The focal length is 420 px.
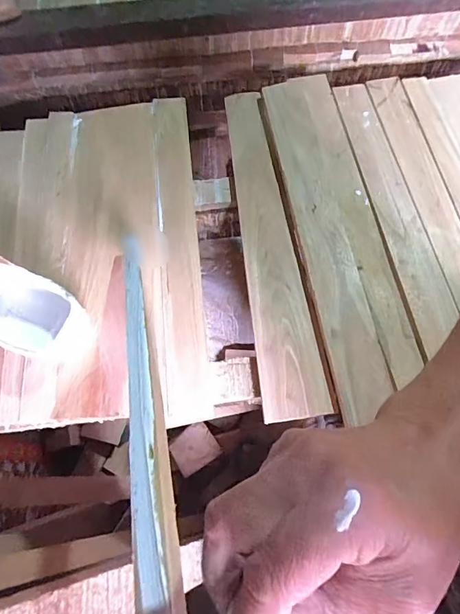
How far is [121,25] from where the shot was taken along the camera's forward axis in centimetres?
72.8

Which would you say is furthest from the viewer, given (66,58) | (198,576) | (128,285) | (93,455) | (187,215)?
(93,455)

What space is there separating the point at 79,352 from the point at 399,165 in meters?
0.610

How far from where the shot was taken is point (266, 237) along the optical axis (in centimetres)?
67.5

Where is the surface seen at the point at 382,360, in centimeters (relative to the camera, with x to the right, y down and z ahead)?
(21.4, 7.6, 59.2)

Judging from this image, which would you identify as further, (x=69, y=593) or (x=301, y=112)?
(x=301, y=112)

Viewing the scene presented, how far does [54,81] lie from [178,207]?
15.33 inches

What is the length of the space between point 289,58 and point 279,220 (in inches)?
14.46

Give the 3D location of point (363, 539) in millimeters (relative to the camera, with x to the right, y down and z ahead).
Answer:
(49, 85, 154)

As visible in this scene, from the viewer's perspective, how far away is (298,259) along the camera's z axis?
25.81 inches

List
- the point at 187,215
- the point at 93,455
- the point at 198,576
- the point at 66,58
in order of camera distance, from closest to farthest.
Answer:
the point at 187,215, the point at 66,58, the point at 198,576, the point at 93,455

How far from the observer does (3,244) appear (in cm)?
69.7

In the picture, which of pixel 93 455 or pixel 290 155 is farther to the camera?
pixel 93 455

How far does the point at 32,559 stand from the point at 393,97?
96.0cm

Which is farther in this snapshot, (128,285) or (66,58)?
(66,58)

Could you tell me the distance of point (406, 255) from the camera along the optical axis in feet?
2.205

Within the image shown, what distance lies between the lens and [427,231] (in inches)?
27.10

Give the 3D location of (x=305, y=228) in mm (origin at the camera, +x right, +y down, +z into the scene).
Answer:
(118, -122, 653)

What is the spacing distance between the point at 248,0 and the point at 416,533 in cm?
81.7

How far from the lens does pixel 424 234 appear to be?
27.03 inches

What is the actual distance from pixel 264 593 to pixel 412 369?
0.505m

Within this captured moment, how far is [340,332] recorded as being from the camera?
0.592 meters

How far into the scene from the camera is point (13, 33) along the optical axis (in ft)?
2.347
